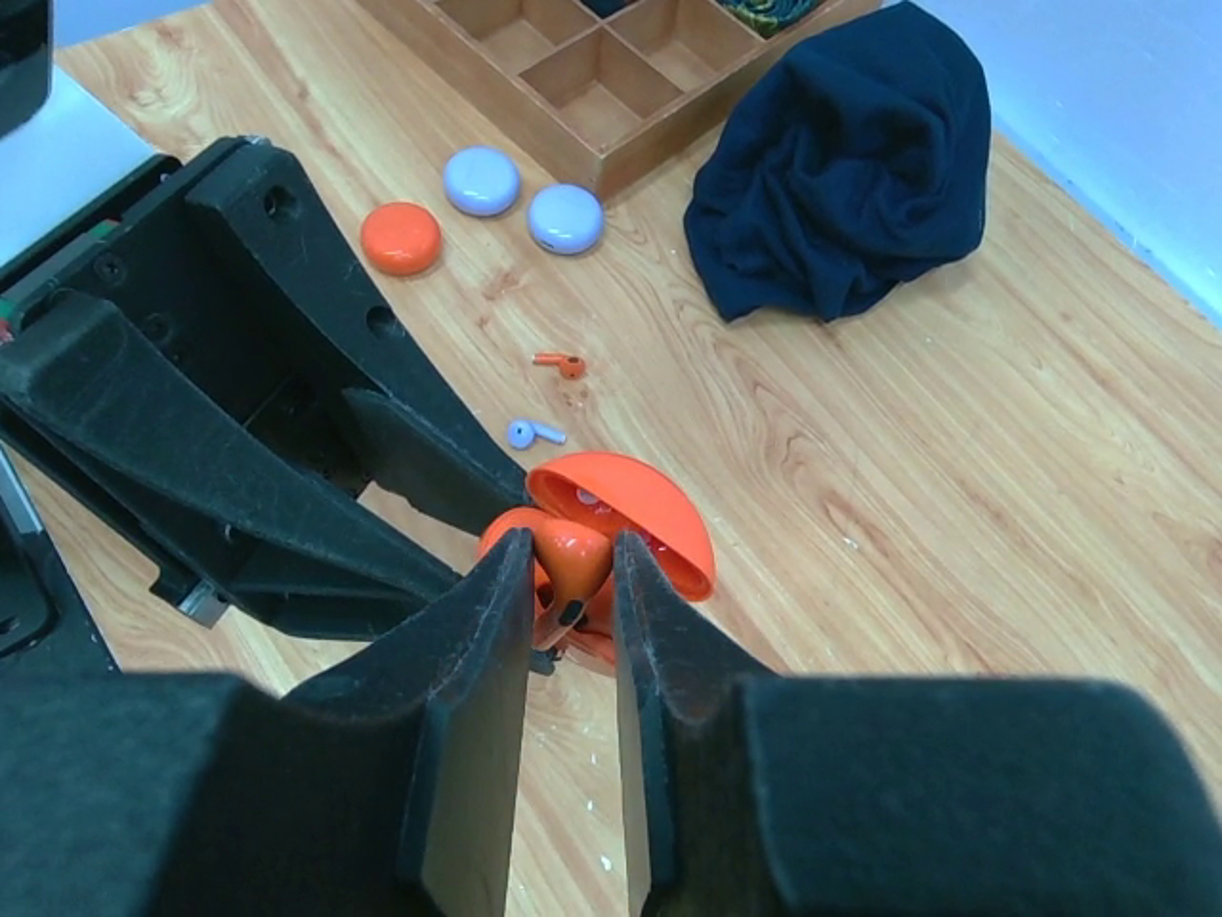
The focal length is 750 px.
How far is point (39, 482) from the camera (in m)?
0.387
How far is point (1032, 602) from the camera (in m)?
0.434
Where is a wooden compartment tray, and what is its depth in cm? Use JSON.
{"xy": [600, 96], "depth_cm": 54.7}
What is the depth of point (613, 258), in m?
0.493
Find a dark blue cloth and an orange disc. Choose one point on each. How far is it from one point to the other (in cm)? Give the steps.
Dark blue cloth: pixel (837, 190), depth ≈ 44.3 cm
Orange disc: pixel (401, 234), depth ≈ 45.6 cm
Offset in the image plane ≈ 26.5 cm
Depth offset = 45.6 - 44.3 = 1.3 cm
Straight-line distance = sqrt(offset in the image plane^2 + depth offset^2) = sqrt(26.5^2 + 1.3^2) = 26.5 cm
